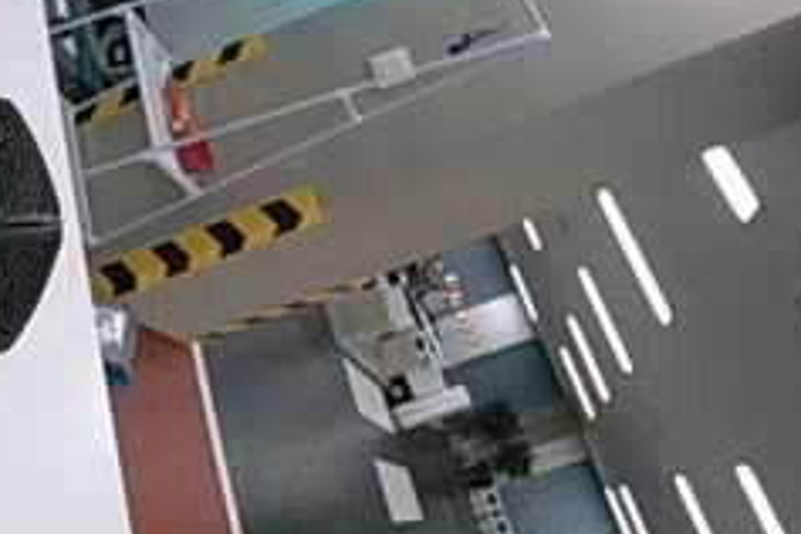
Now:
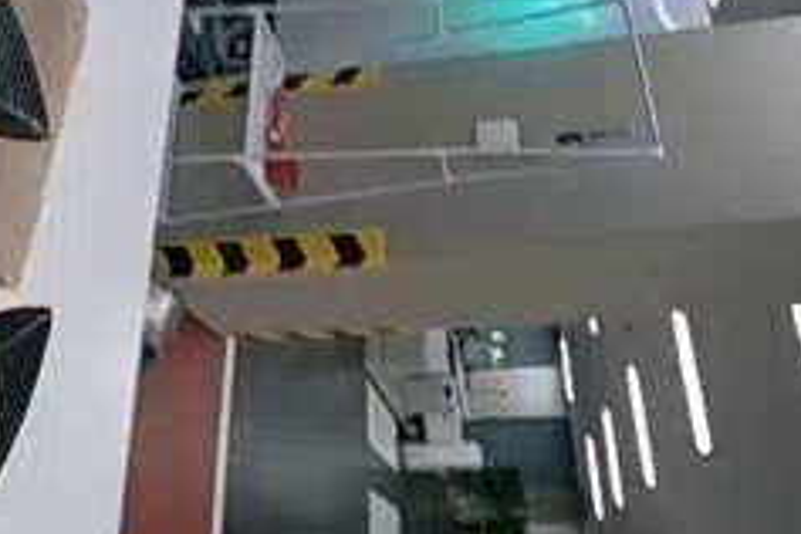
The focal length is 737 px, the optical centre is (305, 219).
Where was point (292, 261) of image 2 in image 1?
[232, 244]
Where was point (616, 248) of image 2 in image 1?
[532, 138]
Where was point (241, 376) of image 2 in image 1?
[216, 381]
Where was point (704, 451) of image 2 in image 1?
[666, 321]
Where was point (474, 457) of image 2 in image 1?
[463, 400]
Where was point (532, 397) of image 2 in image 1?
[499, 327]
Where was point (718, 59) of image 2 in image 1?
out of view
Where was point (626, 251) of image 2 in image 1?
[542, 139]
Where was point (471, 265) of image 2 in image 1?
[403, 195]
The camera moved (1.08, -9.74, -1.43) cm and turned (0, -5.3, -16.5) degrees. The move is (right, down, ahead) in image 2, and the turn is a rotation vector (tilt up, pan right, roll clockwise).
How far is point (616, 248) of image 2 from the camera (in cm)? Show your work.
Same point in image 1: (532, 138)
Lens distortion: small
With the camera's turn undone = (532, 138) rotated by (0, 5.3, 16.5) degrees = (623, 215)
Disparity in y = 215 − 248 = -33 px
Pixels from centre = 215 − 219 = -4 px
Depth = (focal length × move down − pixels from centre × move ahead) / disparity = (737 × (-9.74) − (-4) × (-1.43)) / (-33) = (-7178.38 − 5.72) / (-33) = -7184.1 / (-33) = 217.7 cm
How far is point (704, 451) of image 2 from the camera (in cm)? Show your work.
Same point in image 1: (666, 321)
Lens distortion: small
With the camera's turn undone = (666, 321) rotated by (0, 5.3, 16.5) degrees = (707, 439)
Disparity in y = 439 − 451 = -12 px
Pixels from centre = 439 − 219 = 220 px
Depth = (focal length × move down − pixels from centre × move ahead) / disparity = (737 × (-9.74) − 220 × (-1.43)) / (-12) = (-7178.38 − (-314.6)) / (-12) = -6863.78 / (-12) = 572.0 cm
